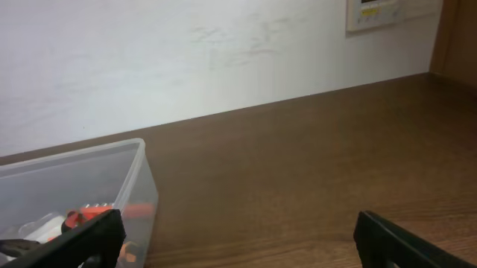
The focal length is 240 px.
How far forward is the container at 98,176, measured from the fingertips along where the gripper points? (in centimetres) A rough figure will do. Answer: 22
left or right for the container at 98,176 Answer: left
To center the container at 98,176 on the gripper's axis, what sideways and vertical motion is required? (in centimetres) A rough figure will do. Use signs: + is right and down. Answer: [-20, 13]
